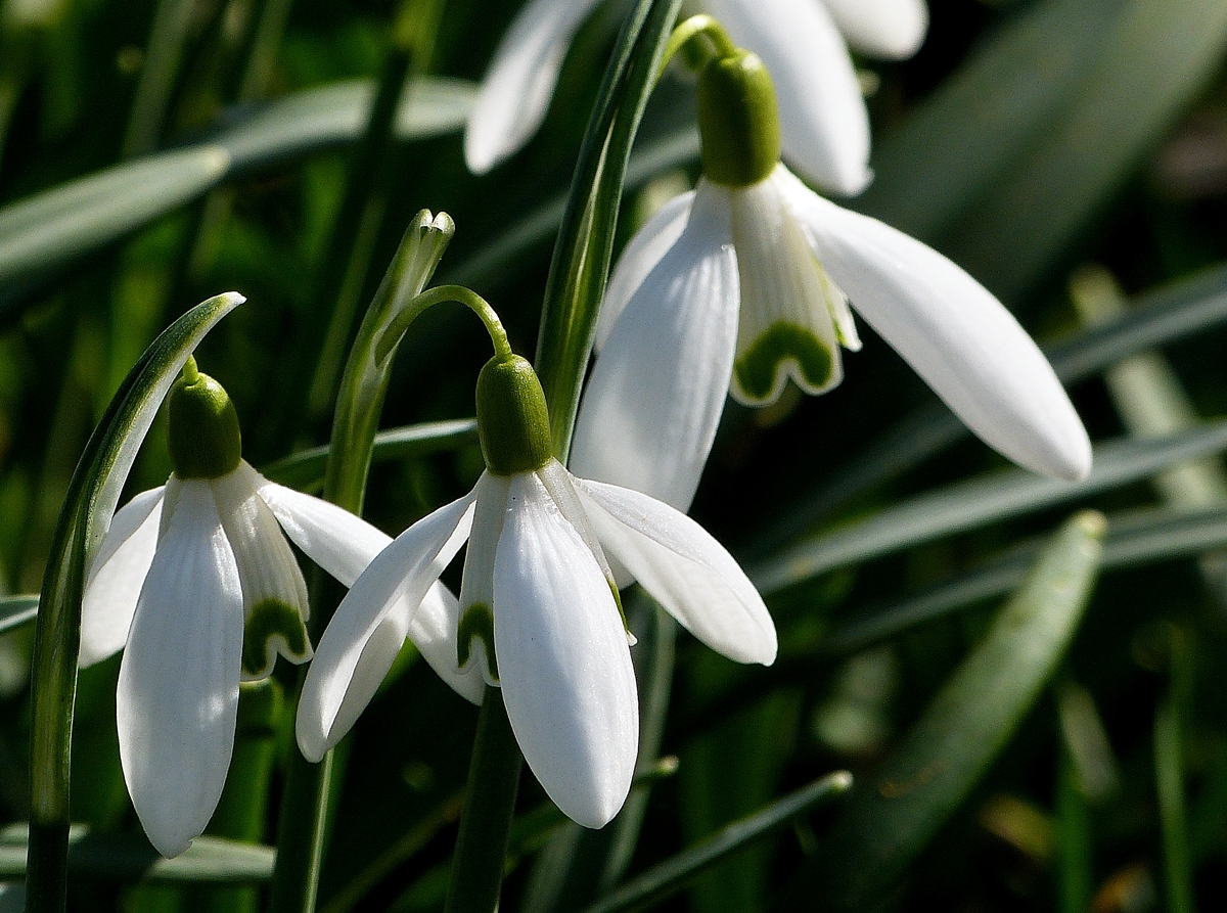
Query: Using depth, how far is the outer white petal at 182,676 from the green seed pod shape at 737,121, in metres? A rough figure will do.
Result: Around 0.05 m.
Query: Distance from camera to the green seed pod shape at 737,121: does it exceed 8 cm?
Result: yes
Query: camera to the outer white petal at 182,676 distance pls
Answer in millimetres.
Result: It's about 124 mm away.
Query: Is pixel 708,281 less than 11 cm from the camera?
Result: no
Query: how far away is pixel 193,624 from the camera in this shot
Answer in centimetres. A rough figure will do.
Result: Its depth is about 13 cm.
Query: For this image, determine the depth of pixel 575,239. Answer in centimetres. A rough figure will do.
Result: Somewhere near 13 cm.
